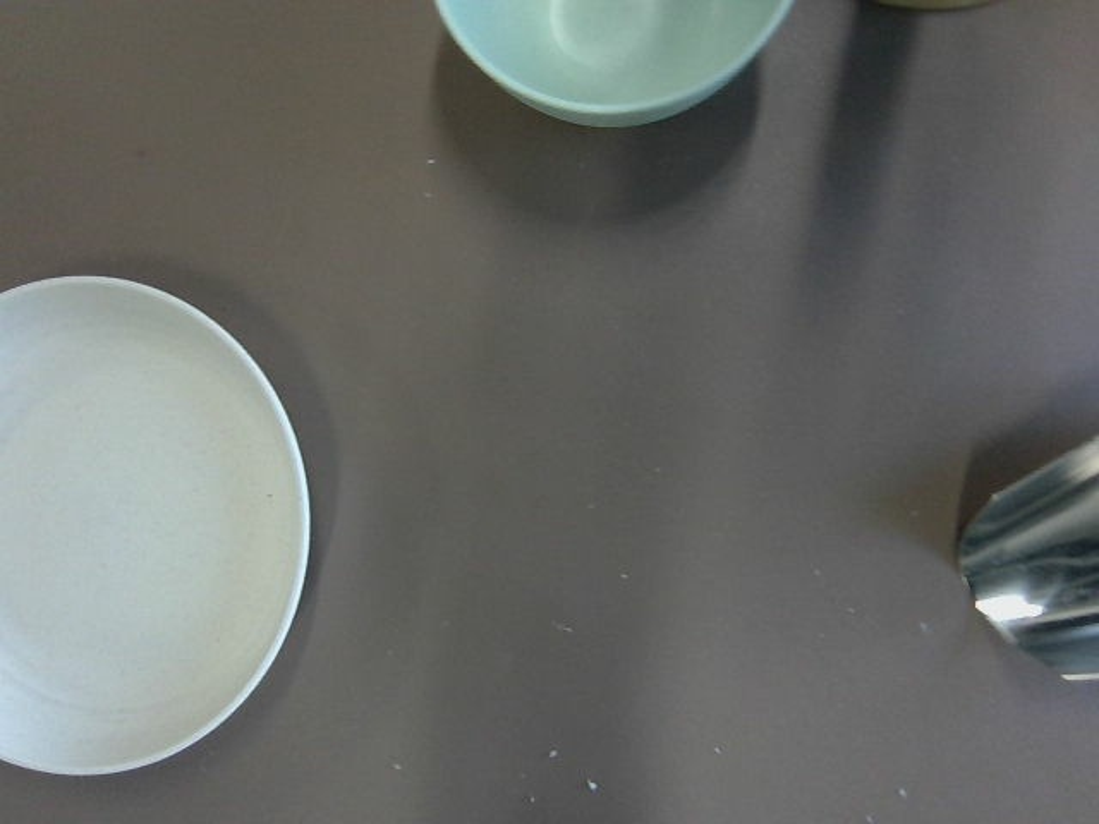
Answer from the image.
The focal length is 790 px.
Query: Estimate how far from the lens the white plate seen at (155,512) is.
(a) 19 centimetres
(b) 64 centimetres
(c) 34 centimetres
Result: (c)
